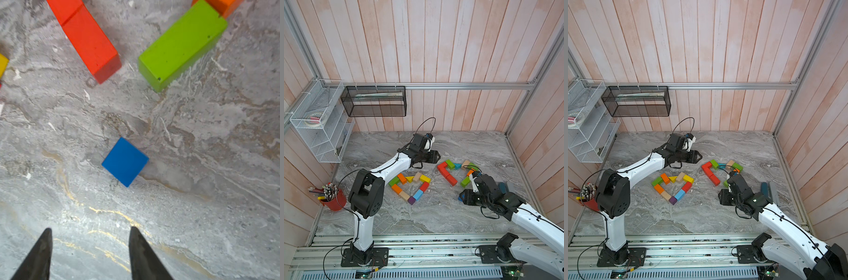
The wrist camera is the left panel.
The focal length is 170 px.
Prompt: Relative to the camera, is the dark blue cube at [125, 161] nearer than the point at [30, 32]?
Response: yes

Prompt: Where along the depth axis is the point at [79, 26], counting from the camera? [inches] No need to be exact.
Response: 6 in

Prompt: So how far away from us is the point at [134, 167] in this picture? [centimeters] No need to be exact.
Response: 15 cm

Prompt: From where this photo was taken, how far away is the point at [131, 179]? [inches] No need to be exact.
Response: 6 in

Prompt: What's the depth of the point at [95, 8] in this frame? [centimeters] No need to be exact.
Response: 19 cm

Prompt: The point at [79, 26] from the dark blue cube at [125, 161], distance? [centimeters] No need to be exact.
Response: 13 cm

